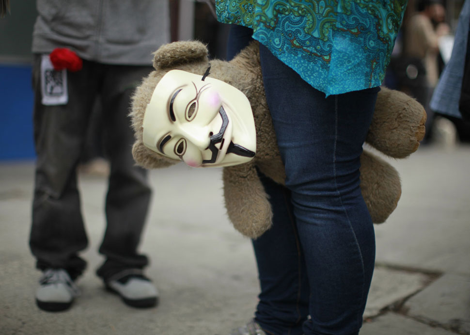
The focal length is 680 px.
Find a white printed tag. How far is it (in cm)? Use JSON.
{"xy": [53, 84], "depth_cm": 181.0}
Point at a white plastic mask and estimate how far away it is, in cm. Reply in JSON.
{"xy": [199, 121], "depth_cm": 136.1}
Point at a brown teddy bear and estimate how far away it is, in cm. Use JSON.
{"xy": [244, 177], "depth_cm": 149.3}
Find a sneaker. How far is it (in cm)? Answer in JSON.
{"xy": [133, 288], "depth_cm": 186.2}
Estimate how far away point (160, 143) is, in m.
1.388
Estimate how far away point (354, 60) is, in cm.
134.9
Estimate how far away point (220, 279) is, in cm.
208.1
